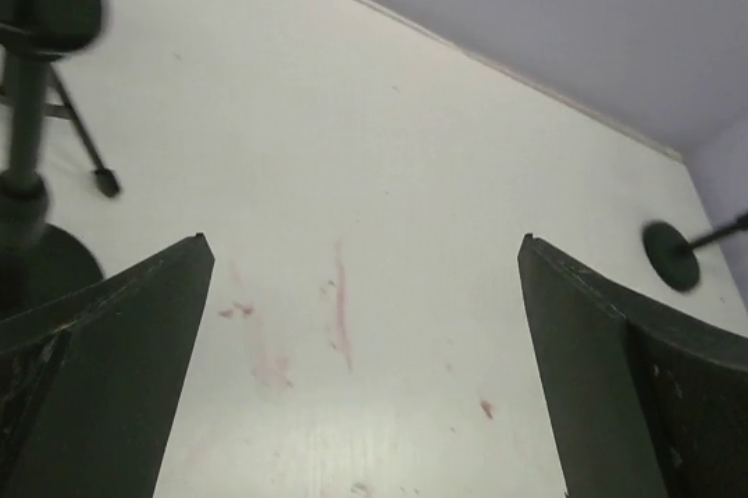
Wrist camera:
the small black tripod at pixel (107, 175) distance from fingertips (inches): 12
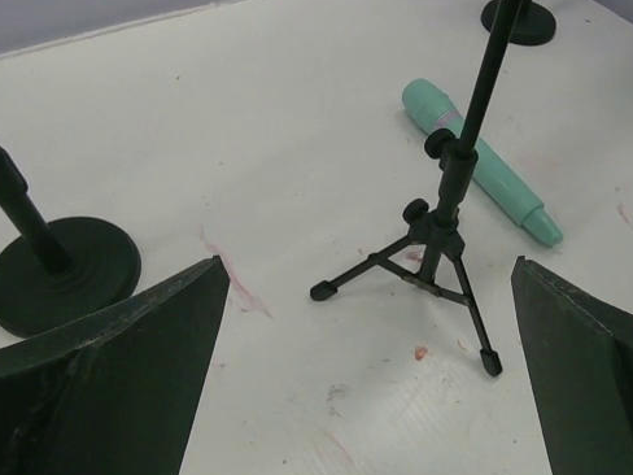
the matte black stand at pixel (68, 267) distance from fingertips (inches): 14
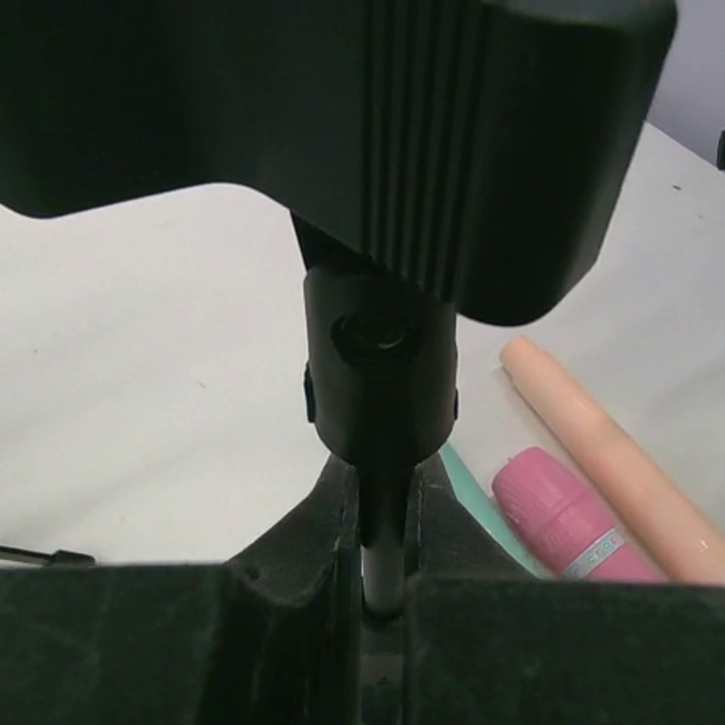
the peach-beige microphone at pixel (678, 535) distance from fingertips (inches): 9
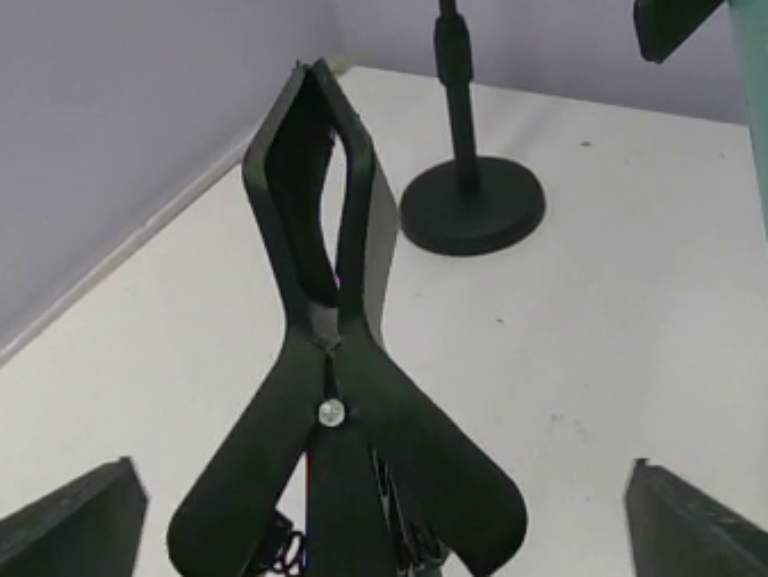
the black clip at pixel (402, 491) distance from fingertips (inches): 1
